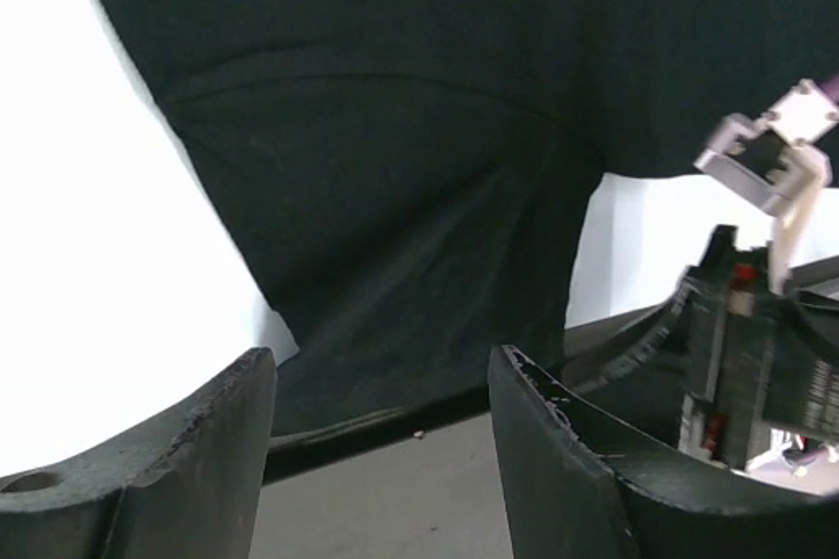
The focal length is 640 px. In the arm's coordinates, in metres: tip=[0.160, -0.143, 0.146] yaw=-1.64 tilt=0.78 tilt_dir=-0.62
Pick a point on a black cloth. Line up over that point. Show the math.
Black cloth: at (401, 76)
Spot straight below the gripper: (227, 247)
Gap right in the picture ≈ 0.078 m
Gap up in the picture ≈ 0.070 m
Picture right, in the arm's axes = (cos(yaw), sin(yaw)) = (cos(-1.64), sin(-1.64)) = (-0.069, -0.998)
Picture up, in the arm's axes = (-sin(yaw), cos(yaw)) = (0.998, -0.069)
Move = gap right × picture right + gap up × picture up = 0.078 × (-0.069, -0.998) + 0.070 × (0.998, -0.069) = (0.064, -0.083) m
Goal = tip + move = (0.160, -0.143) + (0.064, -0.083) = (0.224, -0.226) m
Distance to move = √(0.064² + (-0.083)²) = 0.105 m
Lined up already (within 0.02 m)? 0.105 ≥ 0.02, so no
